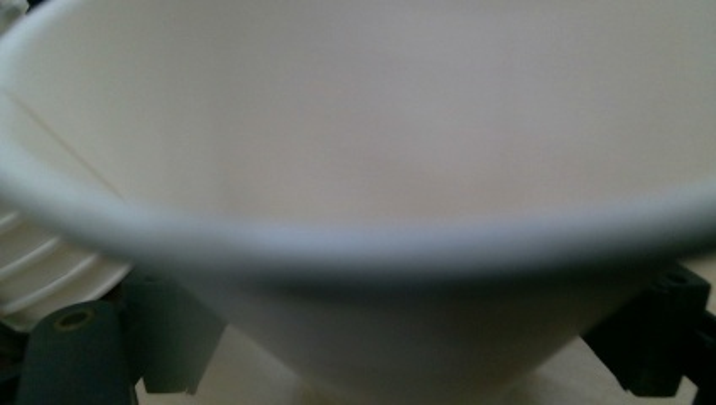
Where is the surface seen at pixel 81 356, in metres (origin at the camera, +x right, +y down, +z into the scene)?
(-0.039, 0.022, 0.051)

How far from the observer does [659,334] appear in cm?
6.2

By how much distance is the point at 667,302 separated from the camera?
62 millimetres

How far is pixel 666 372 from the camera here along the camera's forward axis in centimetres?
6.4

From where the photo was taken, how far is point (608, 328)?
71 mm

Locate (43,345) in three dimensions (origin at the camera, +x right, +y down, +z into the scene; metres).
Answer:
(-0.046, 0.021, 0.054)

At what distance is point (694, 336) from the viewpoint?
0.062 m

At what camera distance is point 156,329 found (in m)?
0.063

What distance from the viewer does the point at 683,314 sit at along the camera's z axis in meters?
0.062

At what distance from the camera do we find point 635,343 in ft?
0.214

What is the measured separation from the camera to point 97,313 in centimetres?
6.0
